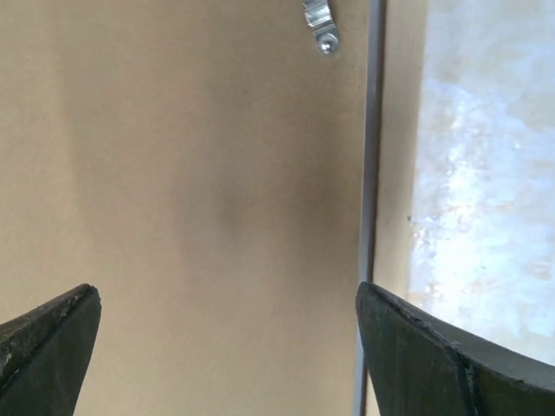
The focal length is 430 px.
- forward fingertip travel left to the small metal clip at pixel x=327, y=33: 11.2 centimetres
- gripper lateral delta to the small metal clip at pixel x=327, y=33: 4.4 centimetres right
